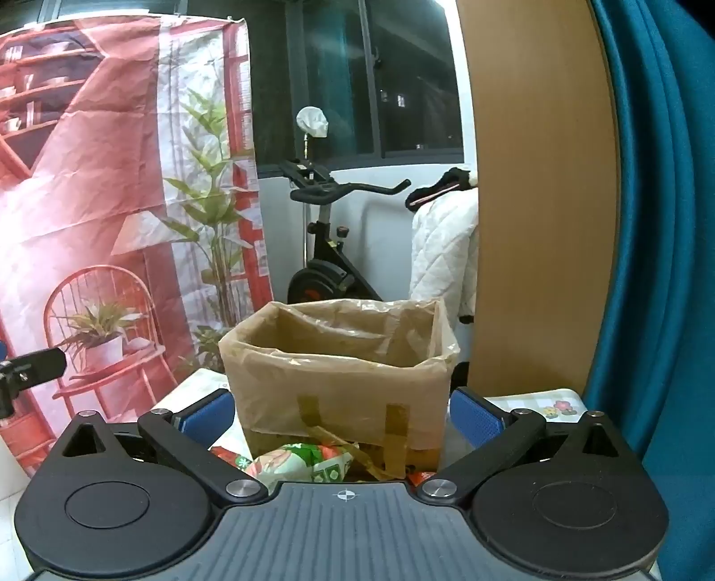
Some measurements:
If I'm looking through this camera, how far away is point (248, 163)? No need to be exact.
45 in
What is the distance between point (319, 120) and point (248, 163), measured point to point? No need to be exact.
27 in
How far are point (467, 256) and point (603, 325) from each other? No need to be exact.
17 in
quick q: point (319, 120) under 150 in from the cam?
yes
